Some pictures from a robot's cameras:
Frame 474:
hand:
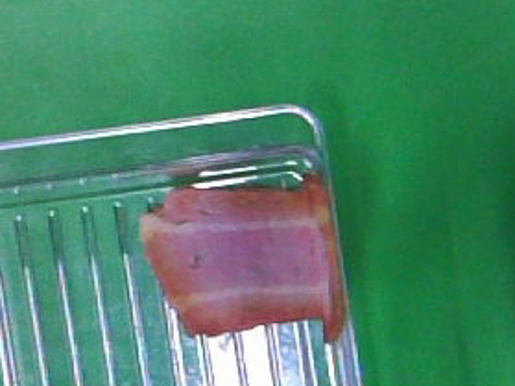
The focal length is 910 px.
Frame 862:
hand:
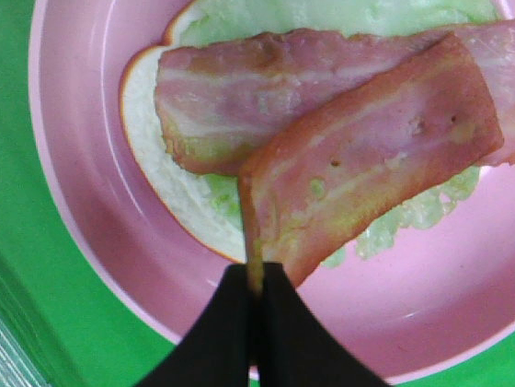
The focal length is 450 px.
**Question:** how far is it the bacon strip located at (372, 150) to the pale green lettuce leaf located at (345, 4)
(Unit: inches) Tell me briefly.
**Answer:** They're about 2.0 inches apart.

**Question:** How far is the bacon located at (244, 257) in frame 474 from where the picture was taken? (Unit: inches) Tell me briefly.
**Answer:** About 12.0 inches.

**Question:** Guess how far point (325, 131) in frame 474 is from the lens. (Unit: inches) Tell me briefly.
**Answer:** Looks like 12.1 inches.

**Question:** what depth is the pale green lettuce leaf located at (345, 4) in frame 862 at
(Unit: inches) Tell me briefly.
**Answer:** It's about 5.9 inches away.

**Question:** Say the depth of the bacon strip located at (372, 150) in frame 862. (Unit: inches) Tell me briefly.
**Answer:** Depth: 5.6 inches.

